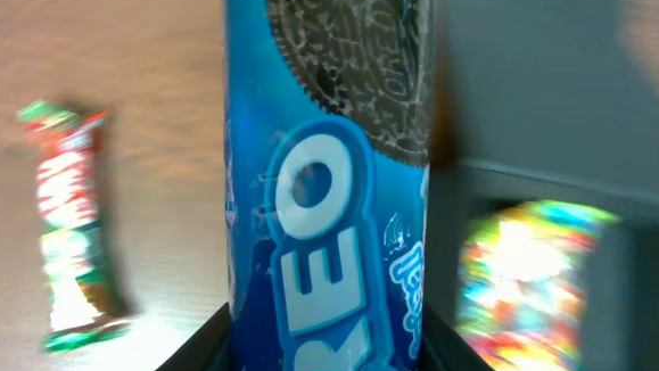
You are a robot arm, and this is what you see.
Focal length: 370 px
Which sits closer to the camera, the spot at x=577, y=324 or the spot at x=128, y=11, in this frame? The spot at x=128, y=11, by the look of it.
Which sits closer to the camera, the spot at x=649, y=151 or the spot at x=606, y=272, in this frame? The spot at x=649, y=151, by the look of it.
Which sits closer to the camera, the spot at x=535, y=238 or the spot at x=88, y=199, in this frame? The spot at x=88, y=199, by the look of it.
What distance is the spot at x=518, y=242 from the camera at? It's roughly 26.0 centimetres from the lens.
